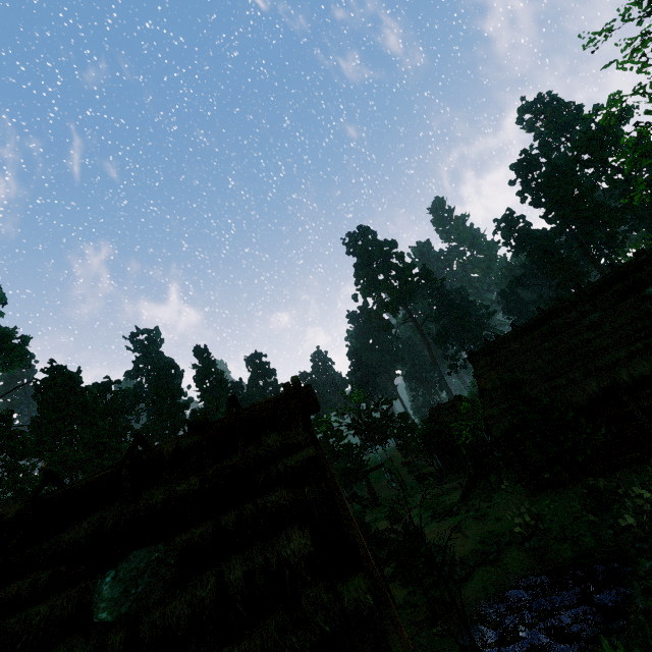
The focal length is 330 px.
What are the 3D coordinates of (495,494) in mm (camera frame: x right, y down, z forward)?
(9862, 9802, 18953)

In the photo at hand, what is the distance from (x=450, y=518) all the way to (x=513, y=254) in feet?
235

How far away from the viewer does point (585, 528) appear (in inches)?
510

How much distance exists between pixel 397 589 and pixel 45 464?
46.9 metres

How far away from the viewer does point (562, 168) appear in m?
68.4

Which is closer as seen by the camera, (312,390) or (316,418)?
(312,390)

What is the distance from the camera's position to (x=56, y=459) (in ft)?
121

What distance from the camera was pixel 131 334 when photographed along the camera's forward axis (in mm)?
71688

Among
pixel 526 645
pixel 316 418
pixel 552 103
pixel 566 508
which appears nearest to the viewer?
pixel 526 645

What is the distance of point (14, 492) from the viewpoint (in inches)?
1379

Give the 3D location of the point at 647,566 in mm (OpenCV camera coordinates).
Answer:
(9128, 6842, 9258)

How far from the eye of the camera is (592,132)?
190 ft

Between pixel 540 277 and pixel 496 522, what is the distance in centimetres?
7202

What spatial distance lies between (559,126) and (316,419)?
83.6m

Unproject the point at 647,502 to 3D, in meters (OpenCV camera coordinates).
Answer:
(11.67, 6.42, 11.84)

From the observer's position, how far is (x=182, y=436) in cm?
658

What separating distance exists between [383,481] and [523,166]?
68058 mm

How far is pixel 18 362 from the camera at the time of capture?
51.0 metres

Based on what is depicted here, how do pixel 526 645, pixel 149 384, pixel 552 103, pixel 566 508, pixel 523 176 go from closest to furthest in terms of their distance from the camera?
pixel 526 645, pixel 566 508, pixel 149 384, pixel 523 176, pixel 552 103

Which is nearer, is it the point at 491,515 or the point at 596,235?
the point at 491,515

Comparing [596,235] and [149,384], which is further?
[596,235]

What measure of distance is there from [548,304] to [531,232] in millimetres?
16073

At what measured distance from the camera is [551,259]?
65.8m
